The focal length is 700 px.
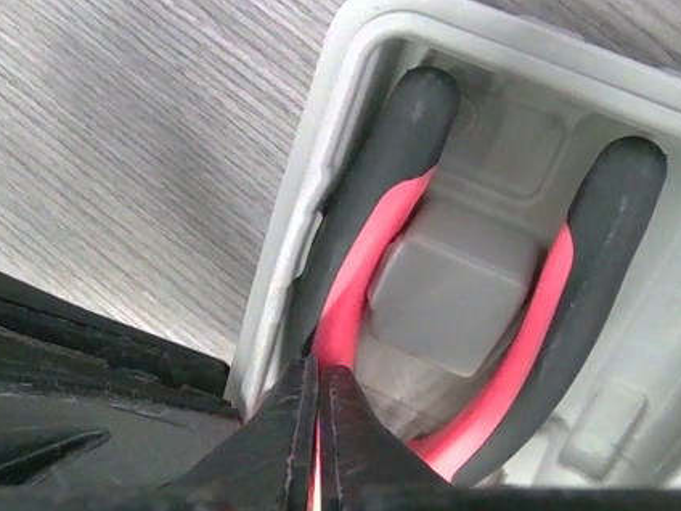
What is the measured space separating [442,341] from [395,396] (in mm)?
37

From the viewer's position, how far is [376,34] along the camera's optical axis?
120 mm

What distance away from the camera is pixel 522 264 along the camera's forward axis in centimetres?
13.5

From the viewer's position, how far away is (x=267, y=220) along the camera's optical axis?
168 millimetres

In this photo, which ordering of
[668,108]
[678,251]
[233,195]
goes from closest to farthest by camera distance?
[668,108] < [678,251] < [233,195]

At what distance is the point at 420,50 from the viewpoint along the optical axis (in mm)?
124

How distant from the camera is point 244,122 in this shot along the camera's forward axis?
0.161 meters

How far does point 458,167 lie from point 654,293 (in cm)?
4.8

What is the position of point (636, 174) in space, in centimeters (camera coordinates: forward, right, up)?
(11.8, 5.0, 1.3)

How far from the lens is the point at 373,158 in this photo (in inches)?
5.02

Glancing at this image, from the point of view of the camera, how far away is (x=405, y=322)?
0.142 meters

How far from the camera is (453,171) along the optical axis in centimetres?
14.5

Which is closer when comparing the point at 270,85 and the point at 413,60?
the point at 413,60

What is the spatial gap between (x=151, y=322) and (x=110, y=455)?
6.3cm

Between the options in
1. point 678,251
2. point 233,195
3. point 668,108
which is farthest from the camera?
point 233,195

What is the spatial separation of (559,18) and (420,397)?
90 mm

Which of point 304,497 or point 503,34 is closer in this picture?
point 304,497

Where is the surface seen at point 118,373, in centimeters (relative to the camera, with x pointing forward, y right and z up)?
(13.2, -4.3, -2.3)

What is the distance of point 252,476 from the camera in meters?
0.082

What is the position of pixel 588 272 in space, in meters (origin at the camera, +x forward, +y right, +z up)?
(0.123, 0.044, -0.003)

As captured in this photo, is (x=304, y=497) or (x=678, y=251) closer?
(x=304, y=497)

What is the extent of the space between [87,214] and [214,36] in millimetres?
61

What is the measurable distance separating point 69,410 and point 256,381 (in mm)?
44
